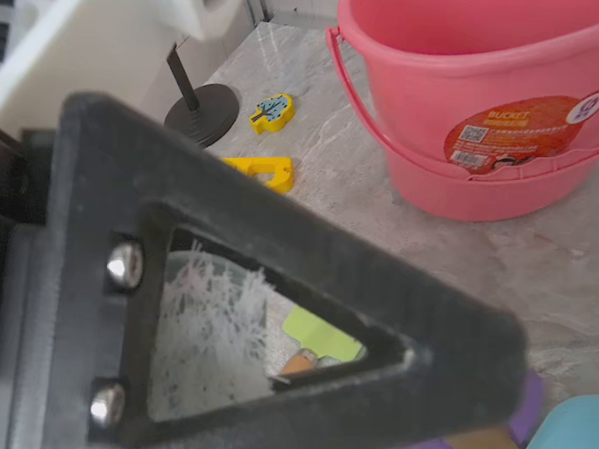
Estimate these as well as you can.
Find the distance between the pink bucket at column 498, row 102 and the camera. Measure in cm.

Approx. 35.0 cm

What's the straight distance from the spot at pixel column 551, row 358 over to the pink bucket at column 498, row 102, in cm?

Approx. 17.9 cm

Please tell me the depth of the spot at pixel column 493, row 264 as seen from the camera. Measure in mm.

Approx. 436 mm

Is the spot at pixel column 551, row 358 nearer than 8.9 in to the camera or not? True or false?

False

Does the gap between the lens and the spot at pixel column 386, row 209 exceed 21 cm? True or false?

True

